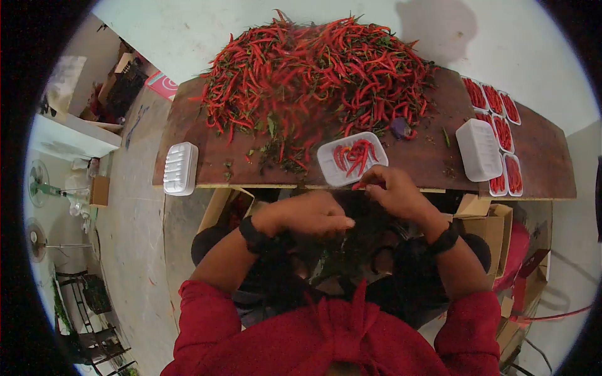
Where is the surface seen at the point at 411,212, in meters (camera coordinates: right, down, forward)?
(0.137, 0.019, 0.258)

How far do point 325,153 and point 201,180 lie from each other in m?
0.319

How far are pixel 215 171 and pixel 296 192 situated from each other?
0.698 feet

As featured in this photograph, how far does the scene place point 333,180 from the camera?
15.20 inches

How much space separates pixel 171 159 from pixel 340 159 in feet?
1.401

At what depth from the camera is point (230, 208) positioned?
2.131ft

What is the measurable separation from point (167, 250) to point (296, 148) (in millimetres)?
859

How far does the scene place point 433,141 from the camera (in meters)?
0.386

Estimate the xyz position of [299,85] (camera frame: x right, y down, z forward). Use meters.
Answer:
(-0.042, -0.252, 0.371)

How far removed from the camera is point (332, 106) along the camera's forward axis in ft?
1.308

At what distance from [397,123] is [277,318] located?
480 millimetres

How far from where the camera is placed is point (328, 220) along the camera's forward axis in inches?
11.19

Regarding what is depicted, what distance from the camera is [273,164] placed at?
1.343 feet

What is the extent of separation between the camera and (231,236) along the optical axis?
28.4 cm

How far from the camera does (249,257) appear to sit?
11.41 inches

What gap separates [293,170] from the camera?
0.402 metres

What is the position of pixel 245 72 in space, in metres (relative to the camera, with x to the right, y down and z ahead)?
(-0.163, -0.285, 0.342)
